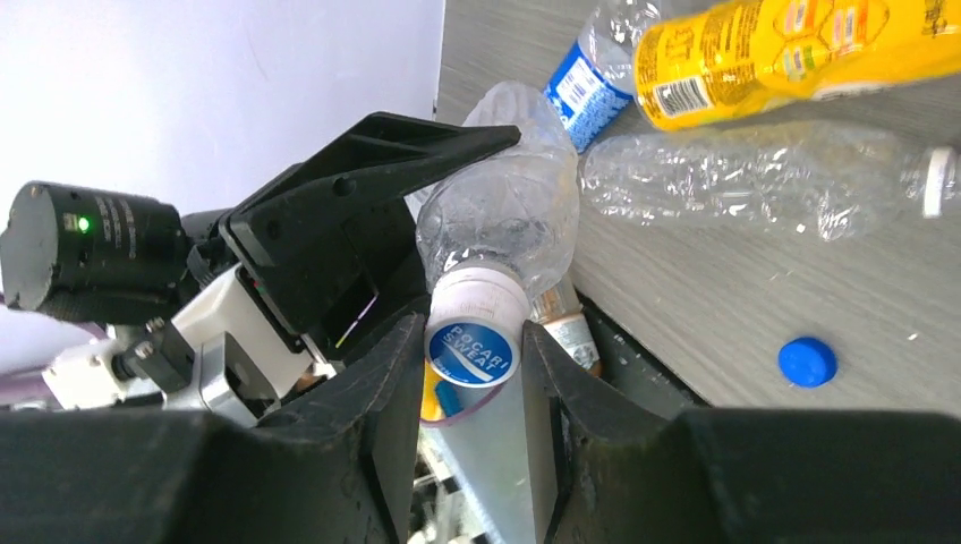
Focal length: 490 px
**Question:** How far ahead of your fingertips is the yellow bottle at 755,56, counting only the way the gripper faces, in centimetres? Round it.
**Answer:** 15

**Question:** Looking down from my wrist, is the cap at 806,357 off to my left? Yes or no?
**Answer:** No

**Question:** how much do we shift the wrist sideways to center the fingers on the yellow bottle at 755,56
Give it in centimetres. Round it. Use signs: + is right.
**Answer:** 14

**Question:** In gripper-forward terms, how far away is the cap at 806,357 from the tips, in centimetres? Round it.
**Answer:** 7

